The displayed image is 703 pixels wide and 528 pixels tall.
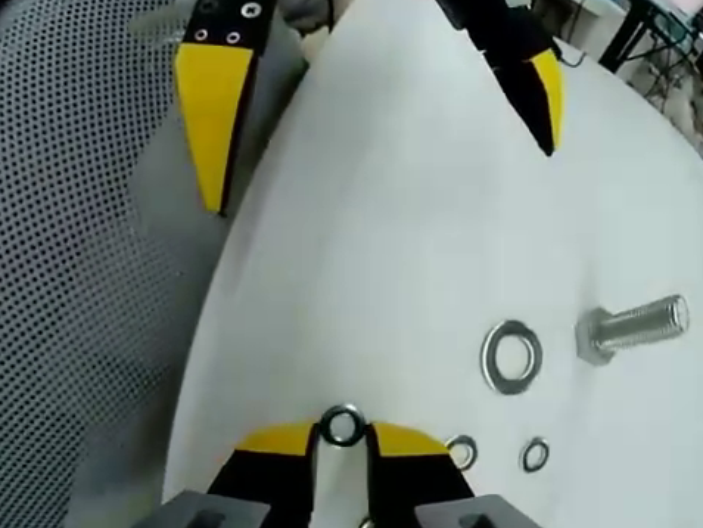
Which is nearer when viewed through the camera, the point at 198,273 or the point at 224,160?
the point at 224,160

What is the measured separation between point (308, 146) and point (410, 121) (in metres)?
0.07

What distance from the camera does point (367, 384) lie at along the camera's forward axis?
12.5 cm

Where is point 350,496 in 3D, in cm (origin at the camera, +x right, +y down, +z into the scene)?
(0.1, 9.9, 10.7)

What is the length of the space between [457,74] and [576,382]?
22.5 centimetres

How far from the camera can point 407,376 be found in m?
0.13

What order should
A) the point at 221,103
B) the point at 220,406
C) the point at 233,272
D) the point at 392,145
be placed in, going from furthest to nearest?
the point at 392,145 → the point at 233,272 → the point at 220,406 → the point at 221,103

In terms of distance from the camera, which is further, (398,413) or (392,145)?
(392,145)

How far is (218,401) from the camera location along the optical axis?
11.8 centimetres

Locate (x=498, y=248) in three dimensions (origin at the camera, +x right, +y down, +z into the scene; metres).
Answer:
(0.077, -0.009, 0.151)

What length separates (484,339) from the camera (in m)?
0.13

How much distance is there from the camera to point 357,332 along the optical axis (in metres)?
0.13

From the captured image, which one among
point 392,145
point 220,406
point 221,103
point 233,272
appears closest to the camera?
point 221,103

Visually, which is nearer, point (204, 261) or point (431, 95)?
point (204, 261)

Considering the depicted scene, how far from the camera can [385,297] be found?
0.14 m

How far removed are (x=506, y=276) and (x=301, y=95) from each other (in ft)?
0.54

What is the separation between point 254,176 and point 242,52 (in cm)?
9.8

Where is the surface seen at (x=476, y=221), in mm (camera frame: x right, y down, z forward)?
(66, -23, 155)

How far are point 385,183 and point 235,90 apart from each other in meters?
0.10

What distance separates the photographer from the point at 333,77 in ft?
0.62

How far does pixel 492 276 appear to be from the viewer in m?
0.14

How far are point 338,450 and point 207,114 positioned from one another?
13.0 centimetres

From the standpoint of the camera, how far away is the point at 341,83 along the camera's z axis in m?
0.19
